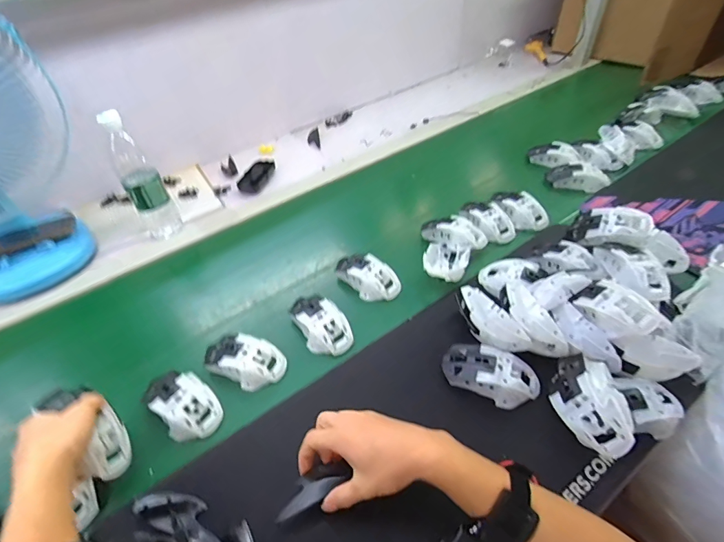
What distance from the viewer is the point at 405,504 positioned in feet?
1.48

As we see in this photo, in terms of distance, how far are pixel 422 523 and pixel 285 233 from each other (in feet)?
1.75

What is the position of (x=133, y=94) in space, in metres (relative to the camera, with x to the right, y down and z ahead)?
(-0.489, -0.377, 0.848)

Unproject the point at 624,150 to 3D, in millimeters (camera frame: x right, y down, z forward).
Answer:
(556, -254, 840)

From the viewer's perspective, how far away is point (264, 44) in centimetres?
93.8

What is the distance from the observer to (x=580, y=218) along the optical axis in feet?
2.15

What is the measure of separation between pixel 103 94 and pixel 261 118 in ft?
1.10

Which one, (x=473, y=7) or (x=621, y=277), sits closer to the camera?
(x=621, y=277)

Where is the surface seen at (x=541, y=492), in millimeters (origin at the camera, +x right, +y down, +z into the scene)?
(170, 209, 374)

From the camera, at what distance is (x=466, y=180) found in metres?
1.85

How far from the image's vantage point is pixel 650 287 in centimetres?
51.9

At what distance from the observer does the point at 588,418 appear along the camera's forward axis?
42.9 centimetres

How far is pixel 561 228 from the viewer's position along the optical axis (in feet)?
2.28

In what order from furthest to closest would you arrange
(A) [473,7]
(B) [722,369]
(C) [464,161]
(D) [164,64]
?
(C) [464,161] > (A) [473,7] > (D) [164,64] > (B) [722,369]

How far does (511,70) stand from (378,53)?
1.461 ft

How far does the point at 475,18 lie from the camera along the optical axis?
1209 millimetres

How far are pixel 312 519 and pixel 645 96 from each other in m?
1.26

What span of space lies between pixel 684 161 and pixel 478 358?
2.718 feet

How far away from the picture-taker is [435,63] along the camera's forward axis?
4.190ft

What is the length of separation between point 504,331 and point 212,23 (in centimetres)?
86.4

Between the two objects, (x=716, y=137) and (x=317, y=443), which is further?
(x=716, y=137)

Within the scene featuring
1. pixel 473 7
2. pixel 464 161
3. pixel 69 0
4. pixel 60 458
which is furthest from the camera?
pixel 464 161

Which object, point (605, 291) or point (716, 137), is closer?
point (605, 291)
